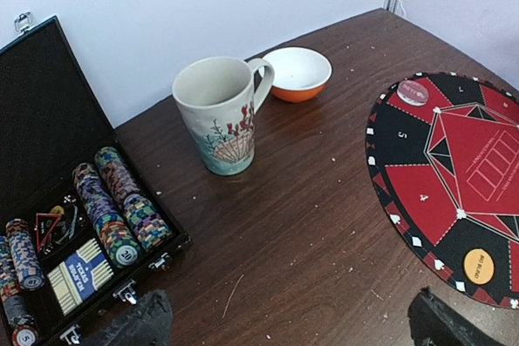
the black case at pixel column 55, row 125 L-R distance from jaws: left 33 centimeters
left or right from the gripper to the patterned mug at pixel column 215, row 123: left
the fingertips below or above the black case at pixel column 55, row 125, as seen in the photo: below
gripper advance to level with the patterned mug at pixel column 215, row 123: 23 centimeters
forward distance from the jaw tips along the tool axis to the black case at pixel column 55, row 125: 25 centimeters
